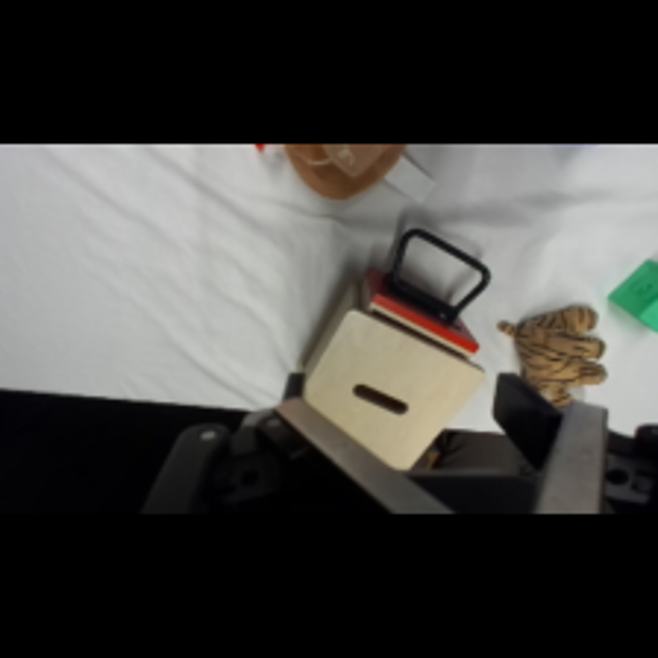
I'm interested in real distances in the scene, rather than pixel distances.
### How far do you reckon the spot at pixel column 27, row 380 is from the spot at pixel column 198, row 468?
About 60.4 cm.

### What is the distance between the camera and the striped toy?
About 39.0 cm.

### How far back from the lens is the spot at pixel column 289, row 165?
About 37.5 cm.

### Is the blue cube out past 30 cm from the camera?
Not visible.

